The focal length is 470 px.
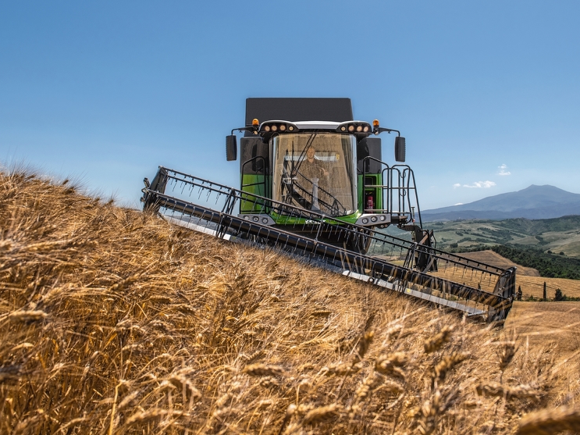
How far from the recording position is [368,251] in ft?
24.0

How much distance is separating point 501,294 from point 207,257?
3.79 meters

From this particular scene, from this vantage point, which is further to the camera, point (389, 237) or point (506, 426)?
point (389, 237)

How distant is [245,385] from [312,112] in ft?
30.9

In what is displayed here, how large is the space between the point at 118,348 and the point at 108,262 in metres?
0.46

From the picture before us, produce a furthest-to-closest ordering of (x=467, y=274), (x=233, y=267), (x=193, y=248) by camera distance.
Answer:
(x=467, y=274)
(x=193, y=248)
(x=233, y=267)

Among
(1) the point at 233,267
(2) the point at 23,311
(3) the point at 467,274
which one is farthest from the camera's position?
(3) the point at 467,274

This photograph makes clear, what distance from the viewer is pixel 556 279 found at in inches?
1053

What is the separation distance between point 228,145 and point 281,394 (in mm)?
7010

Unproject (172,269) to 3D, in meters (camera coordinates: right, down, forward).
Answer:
(-0.70, 0.31, 2.84)

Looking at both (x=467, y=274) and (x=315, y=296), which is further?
(x=467, y=274)

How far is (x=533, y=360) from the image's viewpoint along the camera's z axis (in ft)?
6.63

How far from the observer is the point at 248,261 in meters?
4.56

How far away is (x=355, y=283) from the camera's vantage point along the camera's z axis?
5701 millimetres

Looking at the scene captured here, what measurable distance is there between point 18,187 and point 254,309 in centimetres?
197

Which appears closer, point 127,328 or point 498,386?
point 498,386

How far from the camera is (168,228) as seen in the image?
17.2ft

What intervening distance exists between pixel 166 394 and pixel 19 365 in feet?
1.75

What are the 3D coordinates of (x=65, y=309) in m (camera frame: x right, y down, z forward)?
(-0.88, 0.36, 1.92)

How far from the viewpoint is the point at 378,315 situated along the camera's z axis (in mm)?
2247

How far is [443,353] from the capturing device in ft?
5.45

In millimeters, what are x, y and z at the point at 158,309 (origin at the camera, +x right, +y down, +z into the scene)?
(-629, 442, 2297)

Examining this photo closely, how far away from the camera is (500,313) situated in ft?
17.6
